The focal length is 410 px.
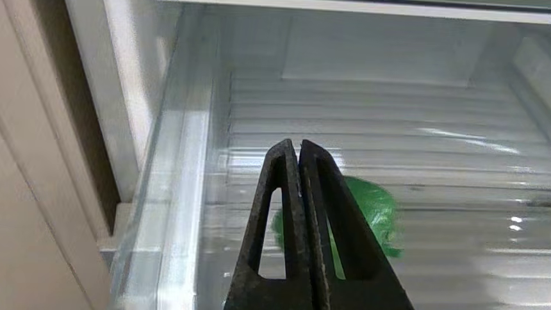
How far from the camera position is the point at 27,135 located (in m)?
0.352

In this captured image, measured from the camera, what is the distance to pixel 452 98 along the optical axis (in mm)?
457

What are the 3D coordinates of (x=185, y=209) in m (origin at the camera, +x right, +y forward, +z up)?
(-0.063, 0.284, -0.038)

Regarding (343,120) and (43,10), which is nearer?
(43,10)

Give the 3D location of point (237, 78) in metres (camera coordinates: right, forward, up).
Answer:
(-0.042, 0.447, 0.082)

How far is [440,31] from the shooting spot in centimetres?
44.9

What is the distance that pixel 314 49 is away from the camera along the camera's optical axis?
452 mm

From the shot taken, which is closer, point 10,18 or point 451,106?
point 10,18

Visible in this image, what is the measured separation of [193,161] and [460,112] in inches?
11.70

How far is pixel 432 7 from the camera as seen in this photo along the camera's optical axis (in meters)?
0.304

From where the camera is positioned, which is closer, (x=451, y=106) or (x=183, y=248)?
(x=183, y=248)

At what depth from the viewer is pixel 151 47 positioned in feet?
1.046

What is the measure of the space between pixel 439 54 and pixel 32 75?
1.308 feet

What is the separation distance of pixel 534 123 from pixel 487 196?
0.378 ft

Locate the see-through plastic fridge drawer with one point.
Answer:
(483,280)

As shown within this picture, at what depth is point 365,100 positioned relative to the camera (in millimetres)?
448

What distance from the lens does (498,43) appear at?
0.470m

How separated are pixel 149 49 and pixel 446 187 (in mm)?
291
